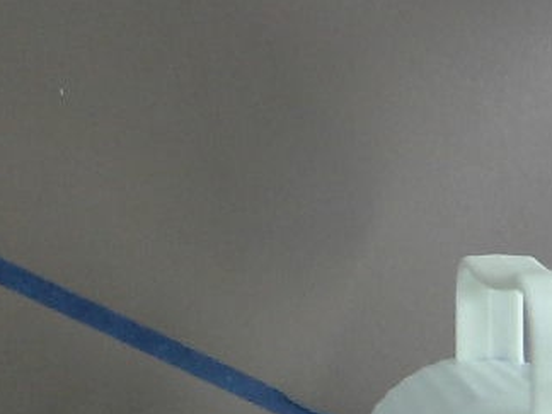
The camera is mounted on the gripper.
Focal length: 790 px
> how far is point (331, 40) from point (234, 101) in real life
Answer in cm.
Approximately 5.6 centimeters.
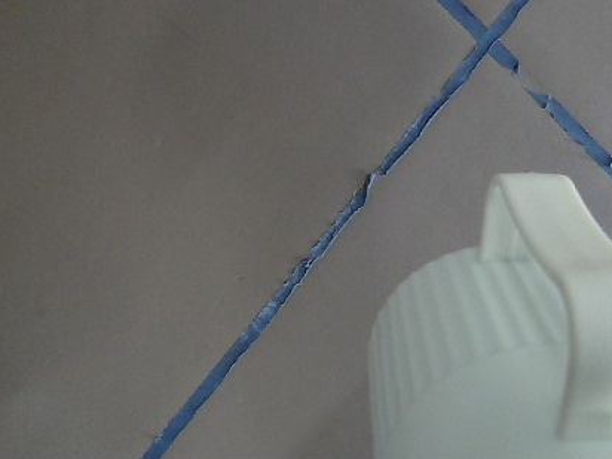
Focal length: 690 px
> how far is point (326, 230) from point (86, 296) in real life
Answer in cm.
Approximately 14.1 centimeters.
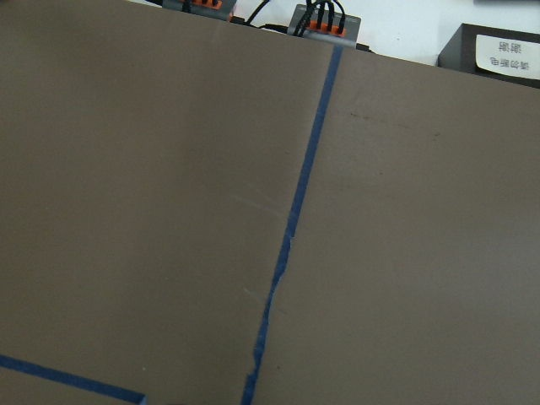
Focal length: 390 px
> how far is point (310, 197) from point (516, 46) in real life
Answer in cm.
Approximately 31.8 centimeters.
